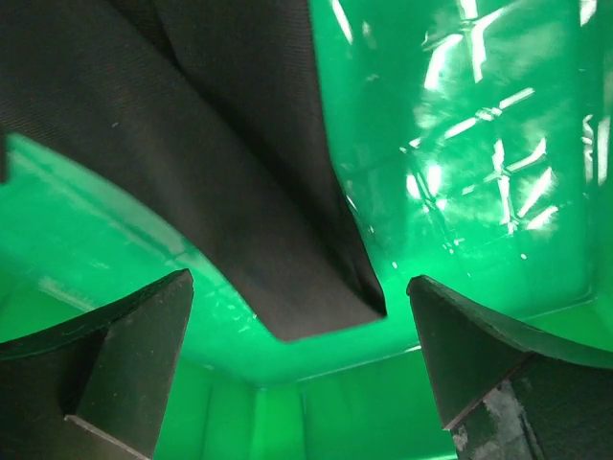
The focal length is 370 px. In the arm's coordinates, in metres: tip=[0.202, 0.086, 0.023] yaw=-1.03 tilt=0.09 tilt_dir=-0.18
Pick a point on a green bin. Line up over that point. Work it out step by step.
Green bin: at (460, 144)
Where the gripper would land: (303, 281)
Gap right in the picture ≈ 0.050 m
Gap up in the picture ≈ 0.056 m
Picture right, in the arm's axes = (cos(yaw), sin(yaw)) = (cos(-1.03), sin(-1.03)) = (0.515, -0.857)
Picture up, in the arm's axes = (-sin(yaw), cos(yaw)) = (0.857, 0.515)
Move = gap right × picture right + gap up × picture up = 0.050 × (0.515, -0.857) + 0.056 × (0.857, 0.515) = (0.074, -0.014) m
Goal = tip + move = (0.202, 0.086) + (0.074, -0.014) = (0.276, 0.072) m
Distance to move = √(0.074² + (-0.014)²) = 0.075 m
Lined up to begin with (within 0.02 m)? 0.075 ≥ 0.02, so no
